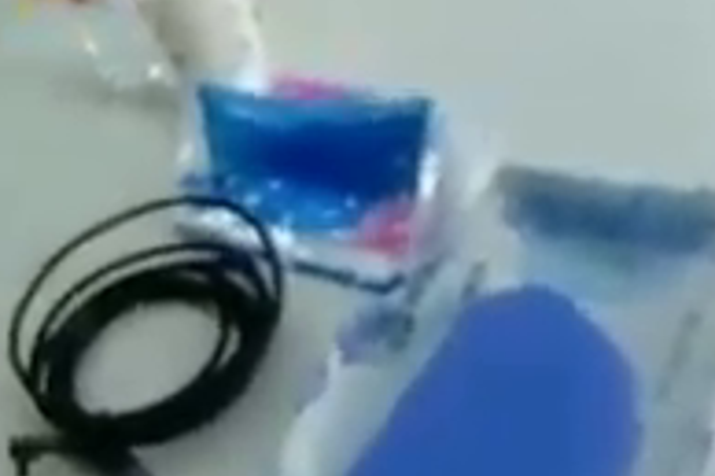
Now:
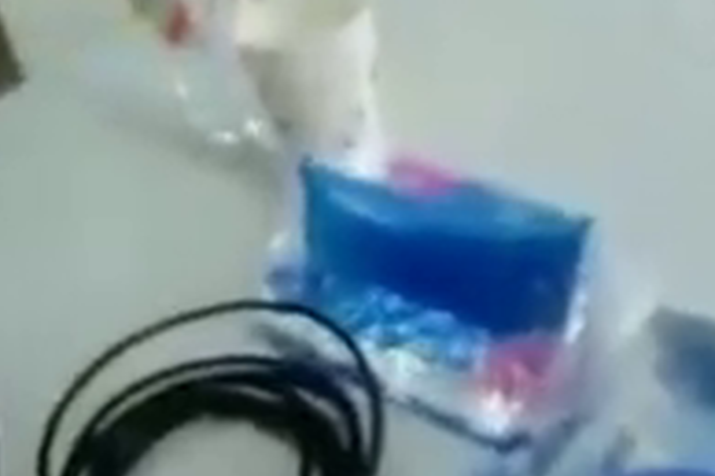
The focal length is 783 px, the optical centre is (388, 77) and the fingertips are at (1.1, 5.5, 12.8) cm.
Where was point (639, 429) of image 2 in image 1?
[492, 262]
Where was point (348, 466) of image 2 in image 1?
[258, 319]
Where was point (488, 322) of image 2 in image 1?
[357, 192]
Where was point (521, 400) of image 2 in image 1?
[393, 251]
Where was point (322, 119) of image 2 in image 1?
[212, 50]
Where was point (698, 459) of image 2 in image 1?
[542, 279]
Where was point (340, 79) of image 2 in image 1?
[225, 16]
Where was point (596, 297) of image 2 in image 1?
[446, 162]
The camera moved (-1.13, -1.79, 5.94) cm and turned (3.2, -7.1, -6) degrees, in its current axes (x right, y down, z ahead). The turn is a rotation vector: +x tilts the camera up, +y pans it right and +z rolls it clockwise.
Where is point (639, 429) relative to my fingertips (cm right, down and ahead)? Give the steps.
Match in image 1: (492, 262)
Lens distortion: too large to triangulate
Depth ≈ 20.8 cm
Right of the camera ≈ 7.5 cm
Down from the camera ≈ 10.5 cm
From the fingertips = (right, down, depth) - fingertips = (7.5, 10.5, 20.8) - (1.1, 5.5, 12.8) = (6.4, 5.0, 8.0) cm
Would closing now pinch that exact spot? no
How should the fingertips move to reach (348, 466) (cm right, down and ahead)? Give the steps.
Match in image 1: (258, 319)
Lens distortion: too large to triangulate
Depth ≈ 21.5 cm
Right of the camera ≈ -1.2 cm
Down from the camera ≈ 11.7 cm
From the fingertips = (right, down, depth) - fingertips = (-1.2, 11.7, 21.5) - (1.1, 5.5, 12.8) = (-2.3, 6.2, 8.7) cm
Would closing now pinch that exact spot? no
